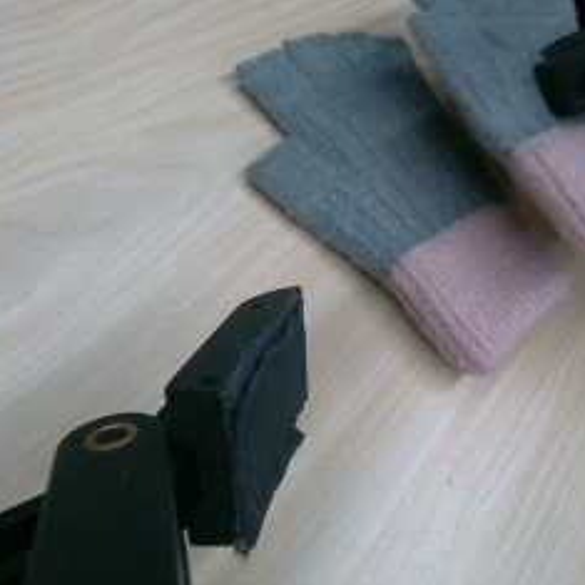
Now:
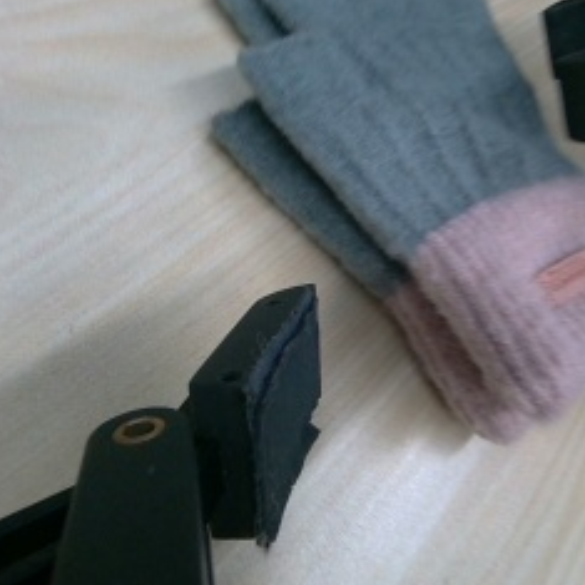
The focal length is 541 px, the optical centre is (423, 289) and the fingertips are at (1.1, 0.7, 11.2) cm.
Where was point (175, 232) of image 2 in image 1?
[231, 248]
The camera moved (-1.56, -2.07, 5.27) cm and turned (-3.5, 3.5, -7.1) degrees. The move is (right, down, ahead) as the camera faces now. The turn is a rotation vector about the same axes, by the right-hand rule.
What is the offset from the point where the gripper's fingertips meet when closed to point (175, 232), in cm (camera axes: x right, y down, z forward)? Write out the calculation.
In image 1: (231, 248)
Lens distortion: small
With the camera's turn undone = (231, 248) rotated by (3.5, -3.5, 7.1) degrees = (200, 187)
Disparity in y = 187 − 232 = -45 px
Pixels from centre = 187 − 289 = -102 px
Depth = (focal length × move down − pixels from centre × move ahead) ÷ disparity = (541 × (-2.07) − (-102) × 5.27) ÷ (-45) = (-1119.87 − (-537.54)) ÷ (-45) = -582.33 ÷ (-45) = 12.9 cm
Right of the camera = (x − centre x) × depth ÷ focal length = (175 − 423) × 12.9 ÷ 541 = -5.9 cm
Down from the camera = (y − centre y) × depth ÷ focal length = (232 − 289) × 12.9 ÷ 541 = -1.4 cm
From the fingertips = (right, down, depth) − fingertips = (-5.9, -1.4, 12.9) − (1.1, 0.7, 11.2) = (-7.0, -2.1, 1.7) cm
If I closed now, would that point be between the fingertips? no
